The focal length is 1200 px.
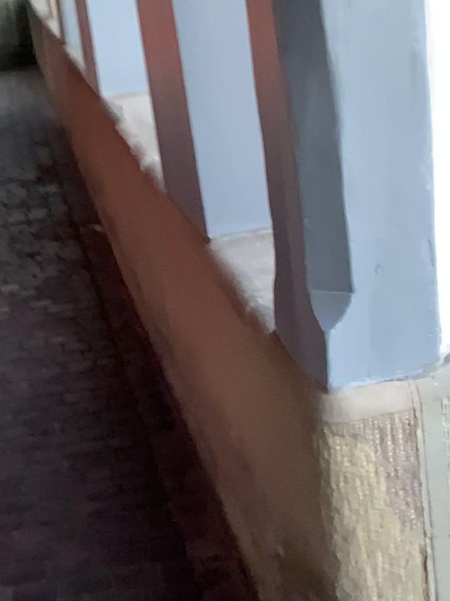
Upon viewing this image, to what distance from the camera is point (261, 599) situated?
6.63 ft

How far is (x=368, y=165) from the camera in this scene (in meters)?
1.54

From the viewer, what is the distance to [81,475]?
10.1 feet

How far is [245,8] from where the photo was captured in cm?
154

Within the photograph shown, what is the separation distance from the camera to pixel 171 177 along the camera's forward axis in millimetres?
2529

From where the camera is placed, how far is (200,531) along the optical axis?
2.70 meters

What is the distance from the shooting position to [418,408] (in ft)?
5.36

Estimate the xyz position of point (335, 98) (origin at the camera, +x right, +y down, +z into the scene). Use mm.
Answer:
(136, -251, 1513)

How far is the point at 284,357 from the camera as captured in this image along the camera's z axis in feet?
5.45

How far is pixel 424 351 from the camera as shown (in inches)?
64.2
